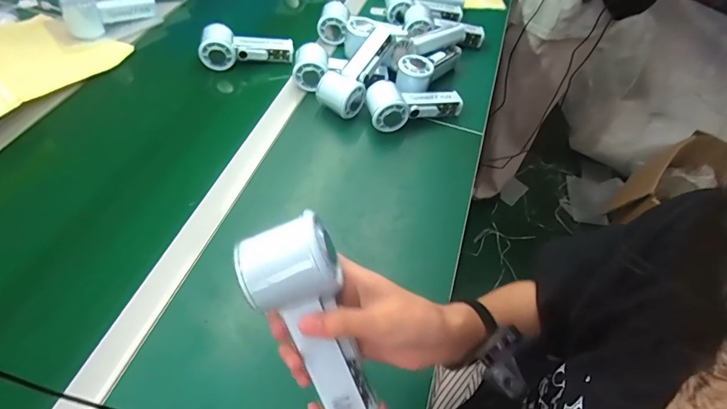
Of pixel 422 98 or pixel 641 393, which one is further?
pixel 422 98

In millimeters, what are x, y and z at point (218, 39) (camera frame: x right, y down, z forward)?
(-246, -280, 683)

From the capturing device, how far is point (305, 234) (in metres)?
0.260

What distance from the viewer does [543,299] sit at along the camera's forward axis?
0.393 metres

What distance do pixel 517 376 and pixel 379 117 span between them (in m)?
0.412

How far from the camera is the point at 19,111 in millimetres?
577

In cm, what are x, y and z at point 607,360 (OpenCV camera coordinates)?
(16.8, 10.7, 27.5)

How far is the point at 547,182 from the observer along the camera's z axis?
5.408 ft

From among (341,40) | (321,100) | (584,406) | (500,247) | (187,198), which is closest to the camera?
(584,406)

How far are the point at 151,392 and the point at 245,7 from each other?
3.010 feet

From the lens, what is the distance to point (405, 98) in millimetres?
630

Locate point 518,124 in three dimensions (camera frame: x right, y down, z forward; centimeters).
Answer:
(47.6, -24.6, 123.0)

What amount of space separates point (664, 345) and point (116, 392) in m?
0.450

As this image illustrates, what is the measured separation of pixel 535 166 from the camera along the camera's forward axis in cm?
173.0

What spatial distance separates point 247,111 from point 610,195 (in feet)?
4.695

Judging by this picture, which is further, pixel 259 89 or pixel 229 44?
pixel 259 89

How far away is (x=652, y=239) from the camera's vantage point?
268mm

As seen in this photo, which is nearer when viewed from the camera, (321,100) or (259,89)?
(321,100)

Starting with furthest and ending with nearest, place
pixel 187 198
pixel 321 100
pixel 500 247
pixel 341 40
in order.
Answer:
1. pixel 500 247
2. pixel 187 198
3. pixel 341 40
4. pixel 321 100

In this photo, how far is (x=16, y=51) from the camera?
0.671 meters

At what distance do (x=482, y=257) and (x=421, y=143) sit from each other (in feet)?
2.935

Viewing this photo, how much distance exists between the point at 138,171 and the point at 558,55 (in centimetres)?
98.5

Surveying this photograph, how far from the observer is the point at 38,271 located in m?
0.719
